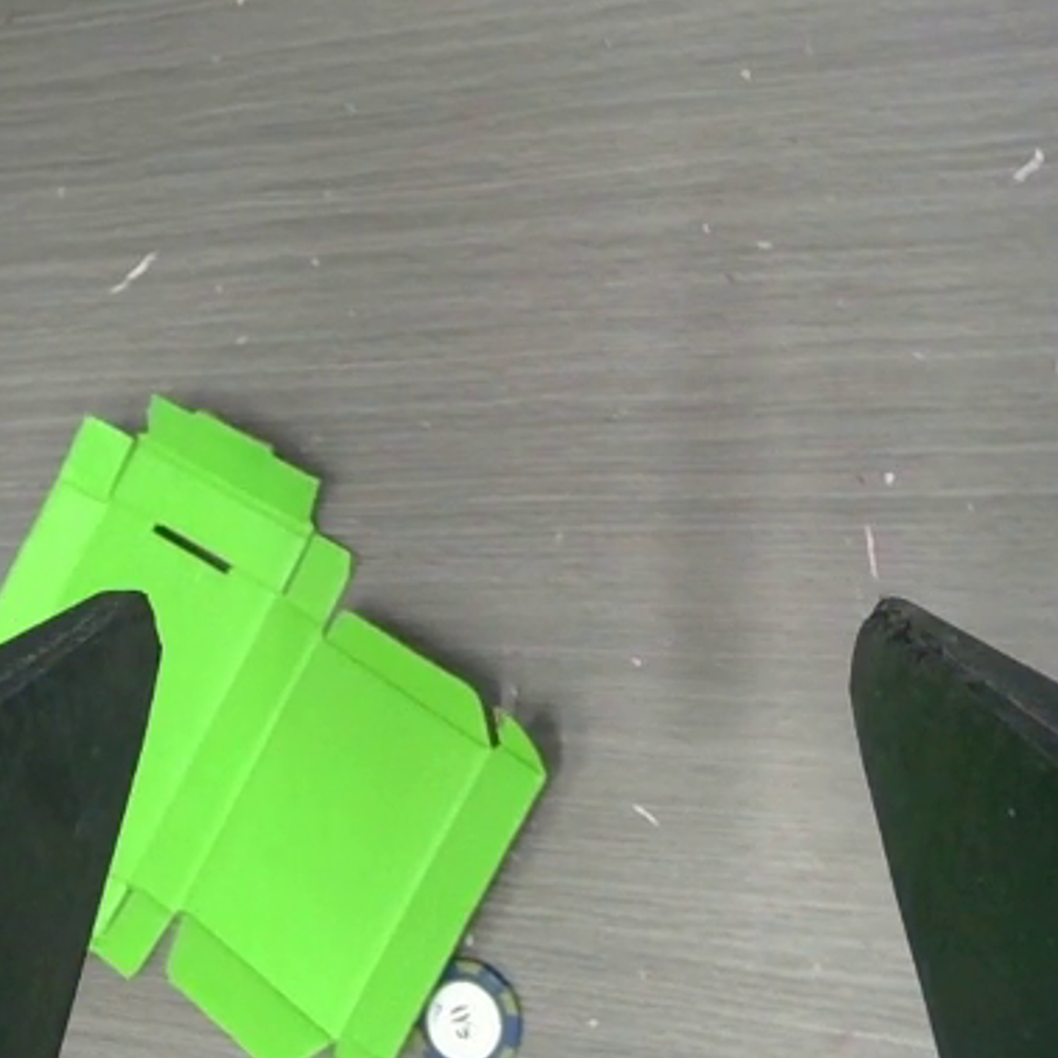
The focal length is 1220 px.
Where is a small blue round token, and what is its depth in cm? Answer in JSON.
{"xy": [468, 1025], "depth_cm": 40.9}
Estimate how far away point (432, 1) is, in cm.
47.2
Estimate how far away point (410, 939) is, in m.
0.410
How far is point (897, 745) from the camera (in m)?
0.133
